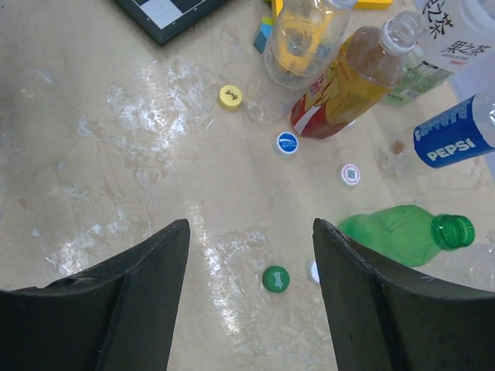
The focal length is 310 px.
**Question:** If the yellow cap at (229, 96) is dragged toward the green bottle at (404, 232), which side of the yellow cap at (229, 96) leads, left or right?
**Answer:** right

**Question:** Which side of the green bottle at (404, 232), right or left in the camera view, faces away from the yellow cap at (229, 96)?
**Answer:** right

